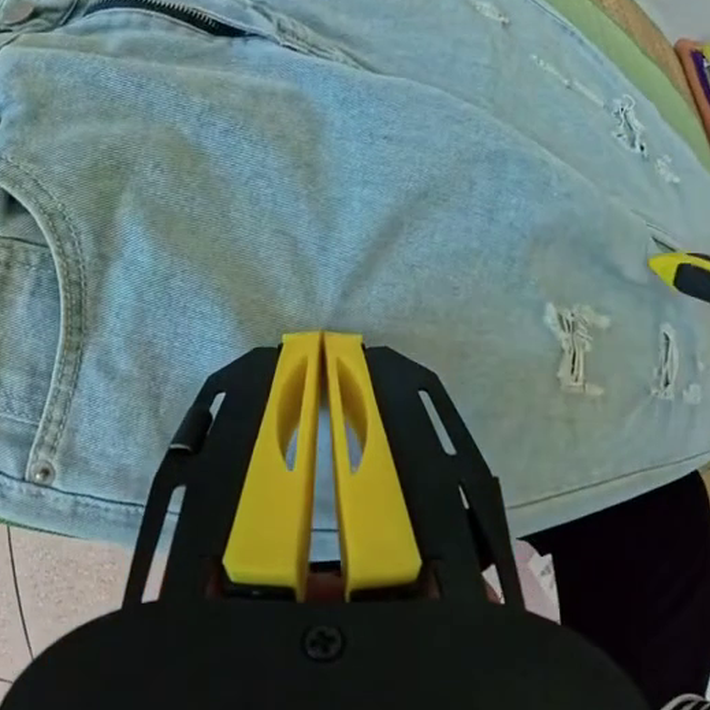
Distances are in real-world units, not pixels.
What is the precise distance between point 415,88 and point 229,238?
166 mm

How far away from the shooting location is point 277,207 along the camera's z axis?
192 millimetres

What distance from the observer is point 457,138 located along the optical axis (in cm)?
23.5

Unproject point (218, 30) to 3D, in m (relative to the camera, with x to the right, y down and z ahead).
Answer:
(-0.080, -0.199, 0.176)

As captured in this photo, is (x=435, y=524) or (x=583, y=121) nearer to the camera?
(x=435, y=524)

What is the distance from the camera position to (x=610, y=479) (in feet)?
1.013

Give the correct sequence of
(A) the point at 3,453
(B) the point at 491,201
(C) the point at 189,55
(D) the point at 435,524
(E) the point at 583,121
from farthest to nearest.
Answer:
(E) the point at 583,121 > (B) the point at 491,201 > (C) the point at 189,55 > (A) the point at 3,453 > (D) the point at 435,524

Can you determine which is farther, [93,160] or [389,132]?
[389,132]

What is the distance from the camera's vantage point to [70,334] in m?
0.144

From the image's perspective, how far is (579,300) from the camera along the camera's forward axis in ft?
0.973

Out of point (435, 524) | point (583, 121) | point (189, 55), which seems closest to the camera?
point (435, 524)

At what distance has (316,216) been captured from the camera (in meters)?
0.202

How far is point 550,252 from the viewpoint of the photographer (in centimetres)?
27.8

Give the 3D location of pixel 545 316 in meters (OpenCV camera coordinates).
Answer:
(0.145, -0.029, 0.275)

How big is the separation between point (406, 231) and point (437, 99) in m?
0.104

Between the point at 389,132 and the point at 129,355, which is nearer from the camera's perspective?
the point at 129,355

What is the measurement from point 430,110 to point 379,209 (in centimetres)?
8.8

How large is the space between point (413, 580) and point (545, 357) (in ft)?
0.827

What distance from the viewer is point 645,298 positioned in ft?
1.162

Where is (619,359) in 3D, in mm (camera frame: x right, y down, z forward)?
(255, 4, 324)

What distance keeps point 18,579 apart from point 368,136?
0.964m

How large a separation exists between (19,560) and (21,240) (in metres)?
0.803

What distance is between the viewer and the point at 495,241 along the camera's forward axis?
0.253 meters
